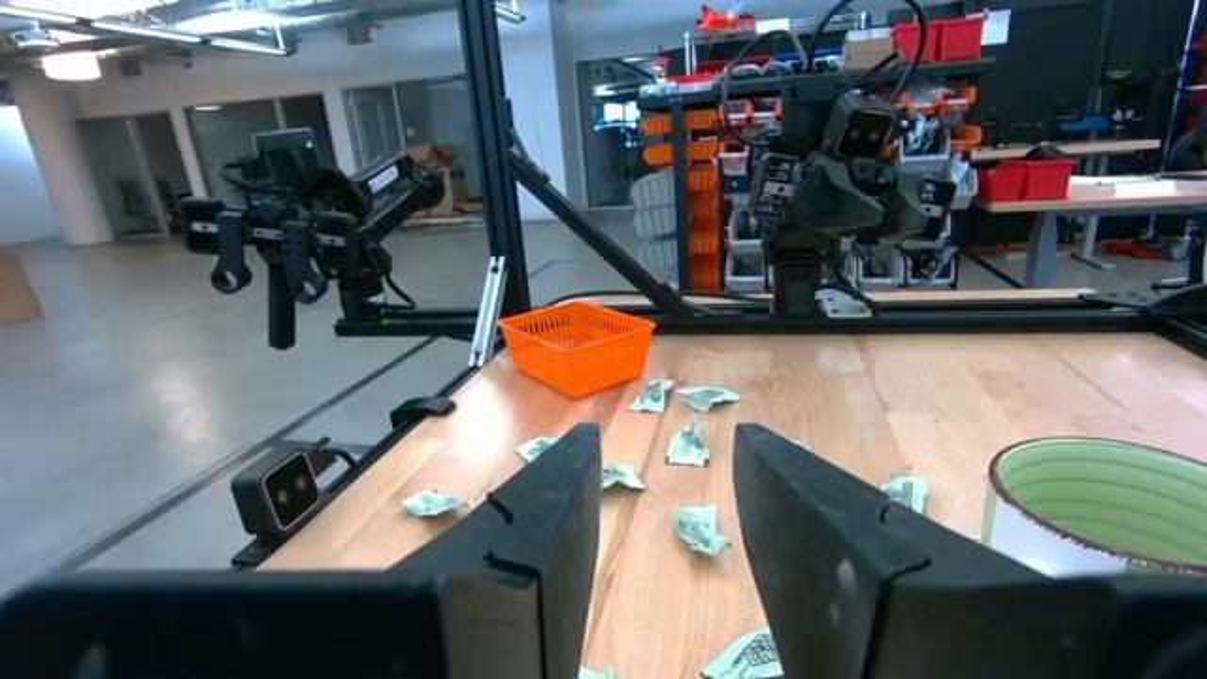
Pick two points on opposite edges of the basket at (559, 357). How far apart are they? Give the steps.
Actual size: about 15.8 cm
Opposite edges: (515, 364), (653, 329)
Size in the image = sqrt((653 - 515)^2 + (364 - 329)^2) = 142 px
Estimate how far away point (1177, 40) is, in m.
3.450
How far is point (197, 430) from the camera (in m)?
2.548
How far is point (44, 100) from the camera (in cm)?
456.9
